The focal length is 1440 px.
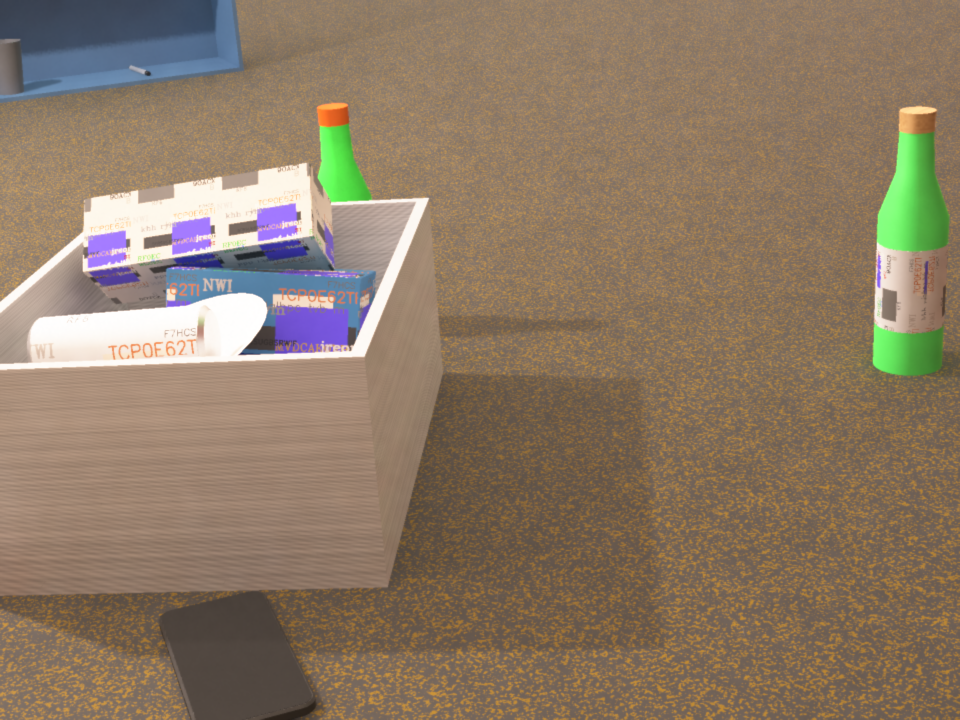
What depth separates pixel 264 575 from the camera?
99.3 centimetres

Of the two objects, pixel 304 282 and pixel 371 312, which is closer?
pixel 371 312

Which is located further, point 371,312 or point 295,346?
point 295,346

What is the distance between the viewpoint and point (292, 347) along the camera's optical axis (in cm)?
118.3

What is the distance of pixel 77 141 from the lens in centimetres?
251.8

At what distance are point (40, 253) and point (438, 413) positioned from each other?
31.67 inches

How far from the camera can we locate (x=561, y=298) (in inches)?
60.81

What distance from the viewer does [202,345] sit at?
104.9cm

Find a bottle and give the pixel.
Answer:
(912,255)

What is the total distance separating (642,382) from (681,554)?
12.70 inches

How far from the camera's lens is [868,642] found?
2.912 feet

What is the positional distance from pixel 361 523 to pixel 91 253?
393 millimetres

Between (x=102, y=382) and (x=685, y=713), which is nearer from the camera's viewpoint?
(x=685, y=713)

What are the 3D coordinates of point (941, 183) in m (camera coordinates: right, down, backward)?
(0.602, -0.230, -1.881)

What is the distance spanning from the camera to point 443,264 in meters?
1.69

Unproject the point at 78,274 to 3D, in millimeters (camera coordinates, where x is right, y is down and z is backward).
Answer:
(-342, -73, -1227)

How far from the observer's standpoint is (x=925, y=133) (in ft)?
4.00

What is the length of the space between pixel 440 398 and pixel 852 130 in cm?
115.1
